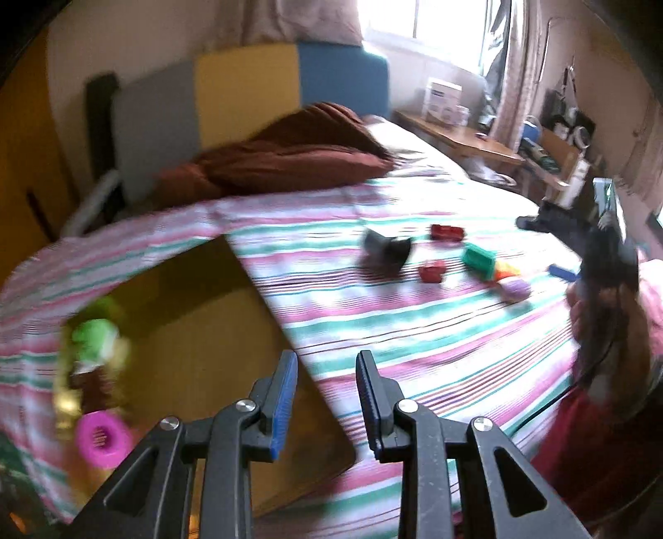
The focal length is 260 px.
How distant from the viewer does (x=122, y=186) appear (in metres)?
0.719

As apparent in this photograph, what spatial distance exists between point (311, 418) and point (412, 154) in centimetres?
68.2

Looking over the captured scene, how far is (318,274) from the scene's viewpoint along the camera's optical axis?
0.324 metres

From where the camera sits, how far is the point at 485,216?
0.462 m

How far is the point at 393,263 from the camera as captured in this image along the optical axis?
319 mm

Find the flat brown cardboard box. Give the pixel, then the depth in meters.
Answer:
(216,315), 0.275 meters

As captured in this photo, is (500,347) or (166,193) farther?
(166,193)

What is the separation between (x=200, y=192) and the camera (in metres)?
0.422

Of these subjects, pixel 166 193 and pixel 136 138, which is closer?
pixel 166 193

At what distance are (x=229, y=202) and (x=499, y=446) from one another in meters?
0.481

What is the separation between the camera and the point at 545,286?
341 mm

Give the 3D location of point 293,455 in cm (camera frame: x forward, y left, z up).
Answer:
(18.6, 2.8, -14.3)

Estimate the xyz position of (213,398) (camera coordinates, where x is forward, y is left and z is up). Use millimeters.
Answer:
(216, 109, -106)

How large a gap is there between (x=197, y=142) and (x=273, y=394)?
97.3cm

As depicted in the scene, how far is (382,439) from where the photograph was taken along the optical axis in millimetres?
67

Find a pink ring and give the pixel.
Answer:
[102, 440]

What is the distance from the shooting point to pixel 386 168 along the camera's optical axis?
0.444 m

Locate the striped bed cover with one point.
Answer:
[414, 332]

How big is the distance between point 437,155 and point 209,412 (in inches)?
35.09

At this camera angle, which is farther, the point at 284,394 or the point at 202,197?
the point at 202,197
